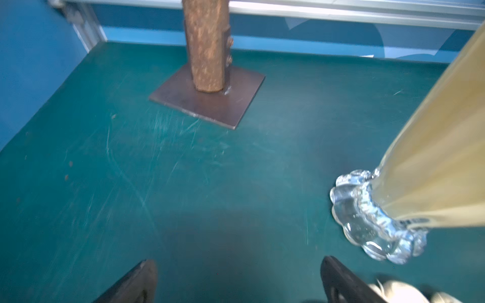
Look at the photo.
**Question:** please estimate depth for the dark metal plate at pixel (221,107)
Reply in plain English.
**Answer:** The depth is 0.246 m.

**Question:** How far do I need to slide sideways to line up with the dark metal plate at pixel (221,107)? Reply in plain English.
**Answer:** Looks like 0.027 m left.

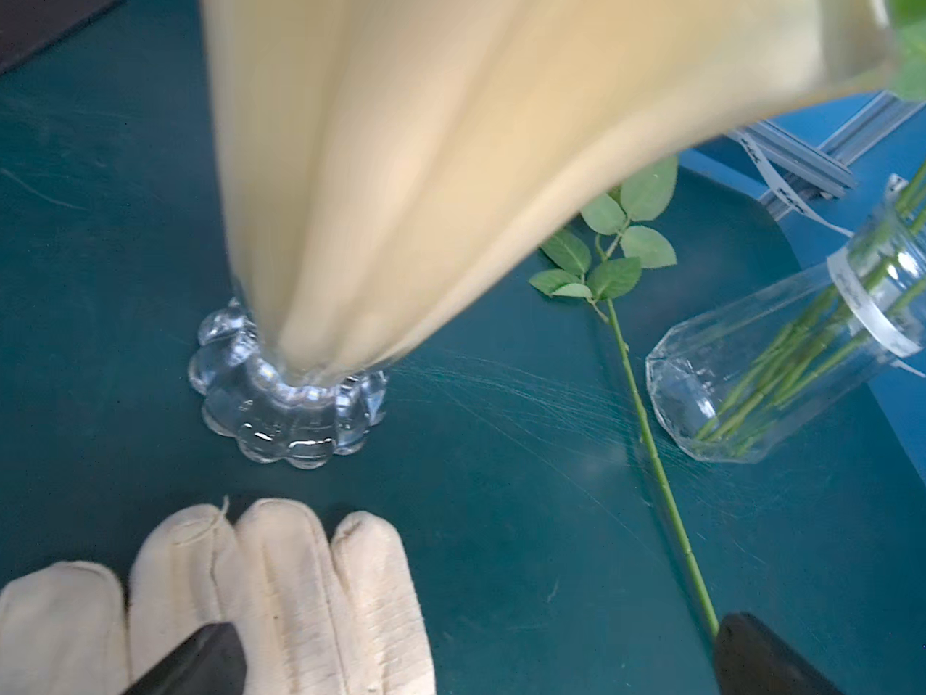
**Question:** please estimate depth for the glove at pixel (318,601)
Reply in plain English.
**Answer:** The depth is 0.184 m.

**Question:** How far do I need to slide sideways to line up with the flower stem at pixel (642,414)? Reply in plain English.
**Answer:** Looks like 0.113 m right.

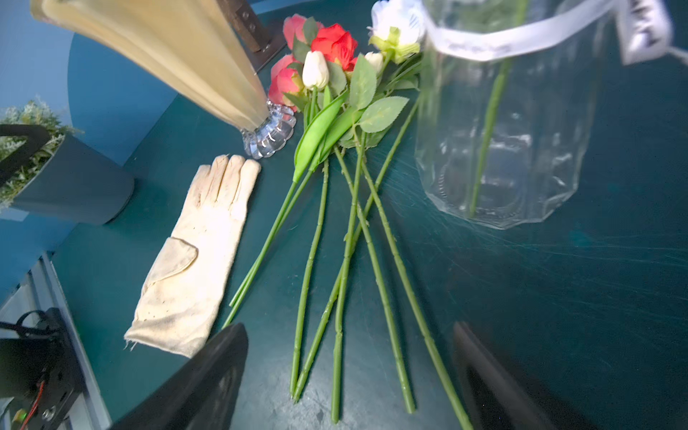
**Question:** please estimate depth for the red rose at pixel (335,42)
Reply in plain English.
**Answer:** The depth is 0.321 m.

**Question:** How far do I need to slide sideways to line up with the red rose at pixel (335,42)? Reply in plain English.
**Answer:** Looks like 0.014 m left.

